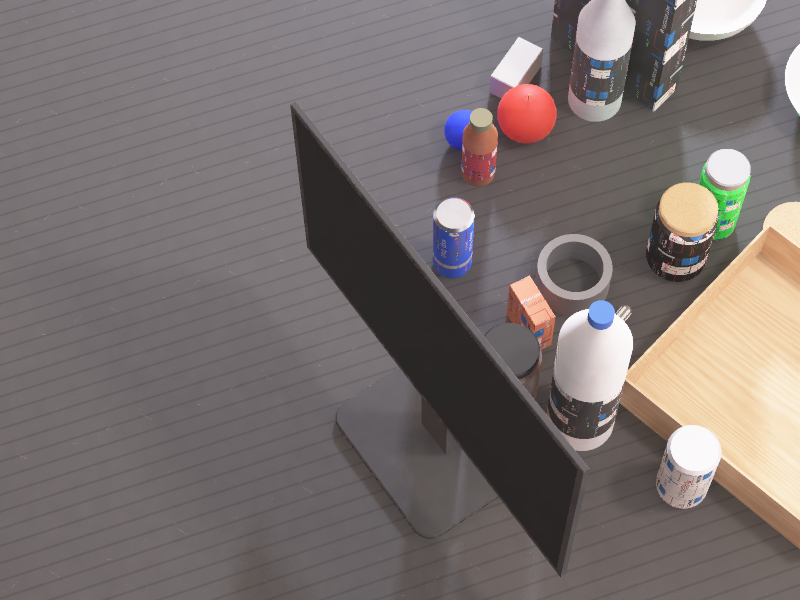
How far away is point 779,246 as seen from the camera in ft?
7.79

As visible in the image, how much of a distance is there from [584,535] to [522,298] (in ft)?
1.02

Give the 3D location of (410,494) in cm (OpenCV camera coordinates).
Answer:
(1.3, 24.6, 225.5)

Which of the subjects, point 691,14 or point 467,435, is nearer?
point 467,435

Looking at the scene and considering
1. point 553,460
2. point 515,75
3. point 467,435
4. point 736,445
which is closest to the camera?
point 553,460

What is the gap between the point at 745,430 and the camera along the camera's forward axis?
7.537ft

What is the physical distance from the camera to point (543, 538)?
2046 millimetres

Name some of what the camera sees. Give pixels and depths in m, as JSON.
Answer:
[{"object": "can", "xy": [453, 237], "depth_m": 2.300}, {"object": "block", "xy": [516, 67], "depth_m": 2.508}]

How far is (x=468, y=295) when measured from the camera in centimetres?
239.4

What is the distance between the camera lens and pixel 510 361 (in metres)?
2.22

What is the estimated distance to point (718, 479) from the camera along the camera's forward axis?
2260 millimetres

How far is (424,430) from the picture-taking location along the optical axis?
2294mm

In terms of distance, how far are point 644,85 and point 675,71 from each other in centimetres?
4.7

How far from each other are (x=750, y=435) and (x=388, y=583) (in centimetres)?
50.5

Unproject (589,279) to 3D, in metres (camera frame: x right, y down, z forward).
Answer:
(0.256, -0.028, 2.403)

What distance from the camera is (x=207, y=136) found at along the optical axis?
98.92 inches

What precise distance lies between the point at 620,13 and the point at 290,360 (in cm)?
62.8

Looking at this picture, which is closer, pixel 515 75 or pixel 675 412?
pixel 675 412
